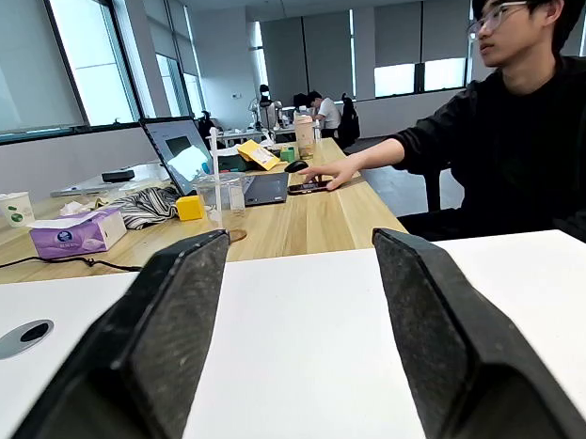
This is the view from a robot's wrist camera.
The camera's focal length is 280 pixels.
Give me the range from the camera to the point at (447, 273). approximately 0.064 m
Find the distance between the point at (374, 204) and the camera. approximately 0.711 m
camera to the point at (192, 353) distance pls approximately 0.071 m
